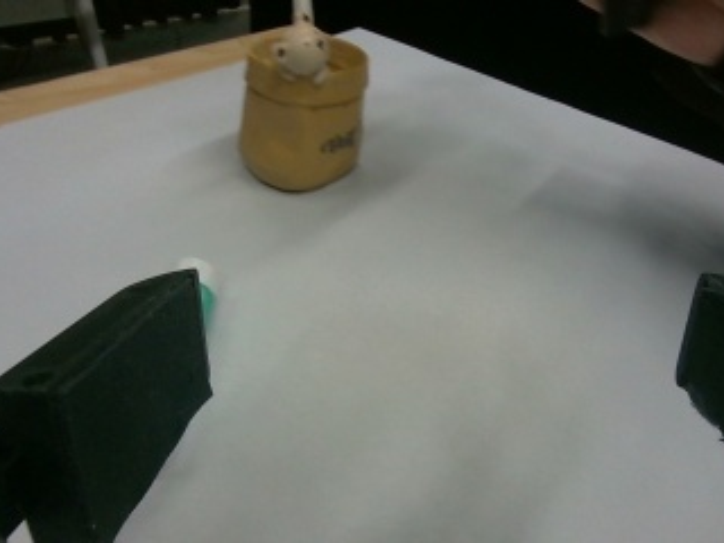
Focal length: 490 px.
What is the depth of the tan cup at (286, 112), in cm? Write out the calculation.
Actual size ≈ 7.3 cm
Edges: (244, 108), (361, 119)
Size in the image = √((361 − 244)² + (119 − 108)²) = 118 px
Depth = focal length × actual size / size in the image = 490 × 7.3 / 118 = 30.3 cm
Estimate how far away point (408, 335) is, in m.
0.245
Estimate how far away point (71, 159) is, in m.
0.317
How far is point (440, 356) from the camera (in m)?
0.238
